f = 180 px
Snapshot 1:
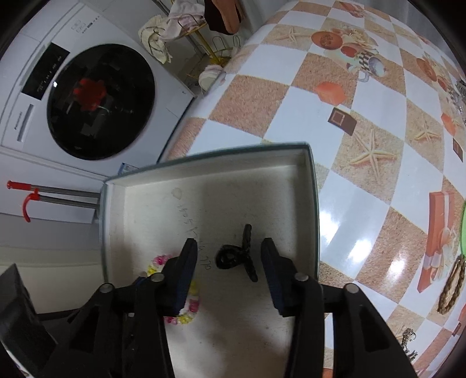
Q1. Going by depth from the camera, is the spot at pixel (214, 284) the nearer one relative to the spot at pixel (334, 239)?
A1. No.

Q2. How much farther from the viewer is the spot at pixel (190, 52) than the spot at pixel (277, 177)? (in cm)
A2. About 73.9 cm.

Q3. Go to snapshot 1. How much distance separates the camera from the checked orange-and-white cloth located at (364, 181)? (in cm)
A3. About 11.2 cm.

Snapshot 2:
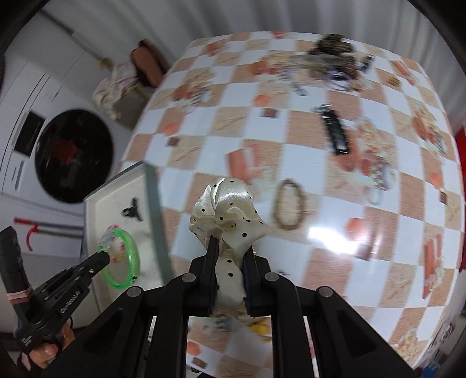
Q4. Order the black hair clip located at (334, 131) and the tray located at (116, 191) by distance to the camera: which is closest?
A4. The black hair clip.

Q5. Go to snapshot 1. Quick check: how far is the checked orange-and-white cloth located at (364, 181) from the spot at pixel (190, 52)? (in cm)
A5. About 127.2 cm.

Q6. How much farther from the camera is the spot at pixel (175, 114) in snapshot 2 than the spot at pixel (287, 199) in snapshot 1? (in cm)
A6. 19.4 cm.

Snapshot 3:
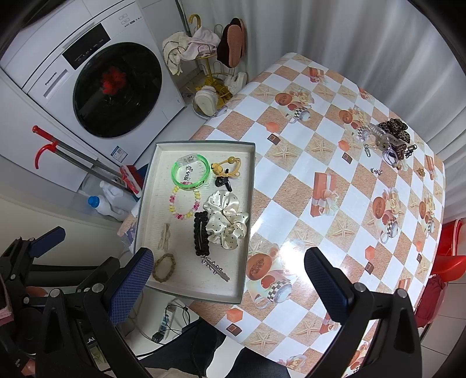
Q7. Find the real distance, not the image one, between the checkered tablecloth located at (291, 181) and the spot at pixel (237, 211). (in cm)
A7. About 12.3 cm.

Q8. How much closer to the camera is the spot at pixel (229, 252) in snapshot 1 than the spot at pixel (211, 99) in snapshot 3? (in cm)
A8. 73.5 cm.

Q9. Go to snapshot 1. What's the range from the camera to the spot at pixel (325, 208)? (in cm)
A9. About 12.3 cm.

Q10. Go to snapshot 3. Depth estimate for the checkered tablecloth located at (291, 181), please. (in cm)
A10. About 33.7 cm.

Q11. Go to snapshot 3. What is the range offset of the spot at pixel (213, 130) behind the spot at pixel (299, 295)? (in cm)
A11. About 10.4 cm.

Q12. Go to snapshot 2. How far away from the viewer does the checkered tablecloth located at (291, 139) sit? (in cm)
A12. About 24.0 cm.

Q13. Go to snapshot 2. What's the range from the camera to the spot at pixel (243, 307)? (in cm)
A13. About 7.8 cm.

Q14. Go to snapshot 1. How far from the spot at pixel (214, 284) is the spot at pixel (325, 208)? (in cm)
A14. About 11.0 cm.

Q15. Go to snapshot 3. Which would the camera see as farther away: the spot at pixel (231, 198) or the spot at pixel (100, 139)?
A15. The spot at pixel (100, 139).

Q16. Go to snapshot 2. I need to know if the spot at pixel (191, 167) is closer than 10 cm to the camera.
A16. No.

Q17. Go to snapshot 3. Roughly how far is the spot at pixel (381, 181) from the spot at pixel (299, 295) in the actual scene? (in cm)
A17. About 32.3 cm.

